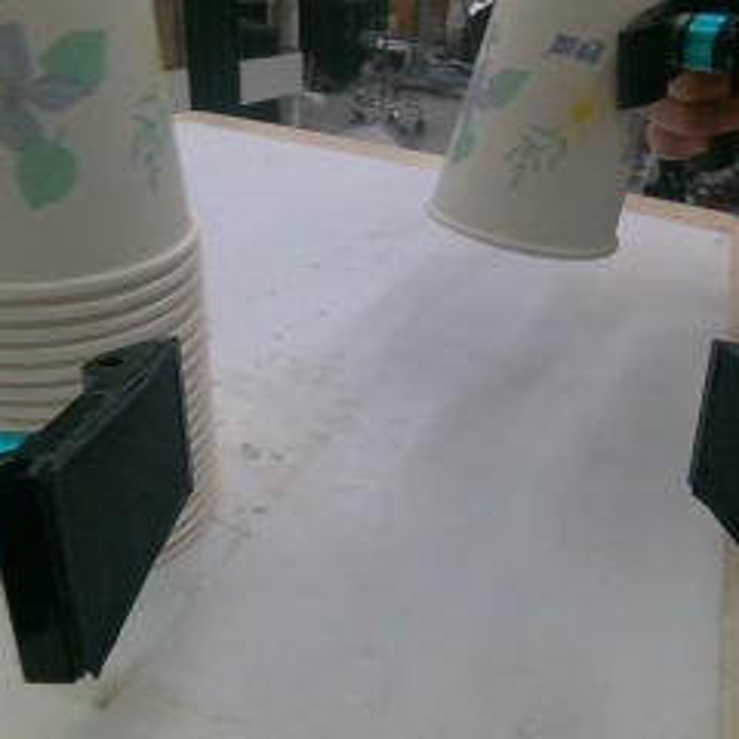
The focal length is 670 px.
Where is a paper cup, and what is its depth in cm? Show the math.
Location: (537, 158)
Edges: (466, 102), (632, 136)
Size in pixels = sqrt((632 - 466)^2 + (136 - 102)^2) = 169 px
Real size: about 5.4 cm
Depth = focal length * real size / size in pixels = 670 * 5.4 / 169 = 21.4 cm
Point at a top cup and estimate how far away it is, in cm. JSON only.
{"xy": [16, 100], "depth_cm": 12.9}
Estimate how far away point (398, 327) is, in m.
0.333
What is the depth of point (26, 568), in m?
0.062
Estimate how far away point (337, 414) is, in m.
0.269
